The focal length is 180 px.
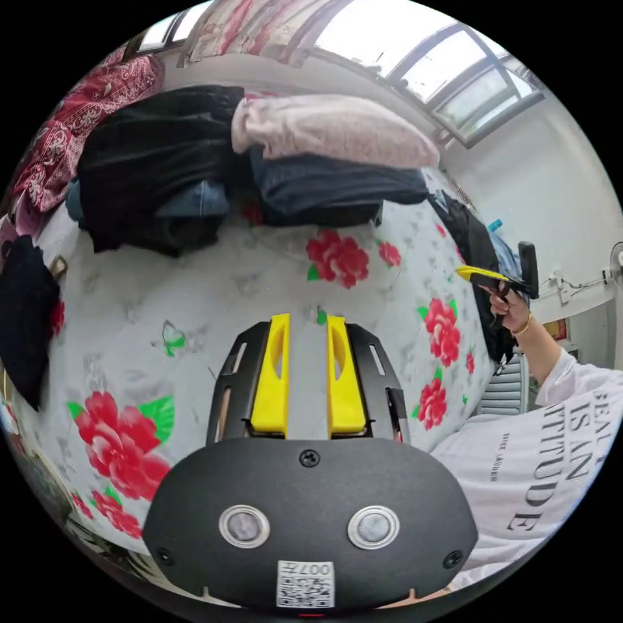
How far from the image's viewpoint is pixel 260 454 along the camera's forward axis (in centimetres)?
4.6

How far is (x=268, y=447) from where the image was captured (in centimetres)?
4.8

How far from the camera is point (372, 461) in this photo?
0.145 feet

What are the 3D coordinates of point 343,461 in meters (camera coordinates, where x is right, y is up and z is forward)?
(0.009, -0.043, 0.045)

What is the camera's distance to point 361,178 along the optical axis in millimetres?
203

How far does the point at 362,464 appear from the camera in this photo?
0.143 ft

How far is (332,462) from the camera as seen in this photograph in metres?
0.04

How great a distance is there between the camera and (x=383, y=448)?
0.05 m

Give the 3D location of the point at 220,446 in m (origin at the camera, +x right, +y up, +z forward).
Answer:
(-0.030, -0.042, 0.046)

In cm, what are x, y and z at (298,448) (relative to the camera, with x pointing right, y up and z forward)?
(-0.5, -4.1, 4.8)

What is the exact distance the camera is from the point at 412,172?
0.23 m

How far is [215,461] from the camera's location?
0.04 metres
